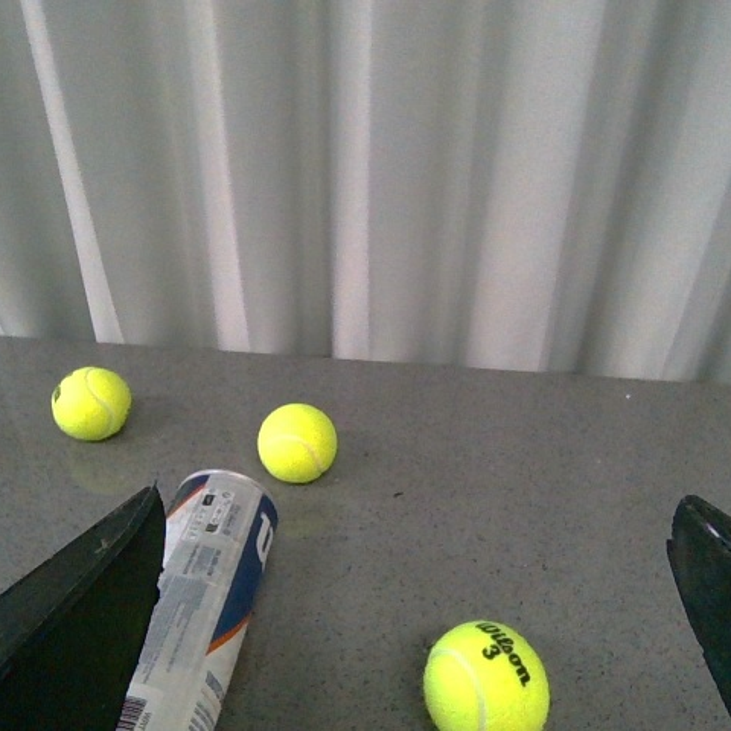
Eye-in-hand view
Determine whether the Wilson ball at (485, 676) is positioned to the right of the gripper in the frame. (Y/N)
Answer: Y
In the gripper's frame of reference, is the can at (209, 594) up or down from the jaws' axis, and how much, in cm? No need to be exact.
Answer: down 21
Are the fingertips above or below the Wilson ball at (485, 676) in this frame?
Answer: above
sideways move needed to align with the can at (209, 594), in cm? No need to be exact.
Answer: left 9
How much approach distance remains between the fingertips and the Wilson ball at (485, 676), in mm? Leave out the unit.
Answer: 107
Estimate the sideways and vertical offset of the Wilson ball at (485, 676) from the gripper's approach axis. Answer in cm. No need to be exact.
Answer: right 5, down 21
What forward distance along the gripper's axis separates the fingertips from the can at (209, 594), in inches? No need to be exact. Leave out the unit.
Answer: 6
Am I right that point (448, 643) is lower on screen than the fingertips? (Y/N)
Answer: Y
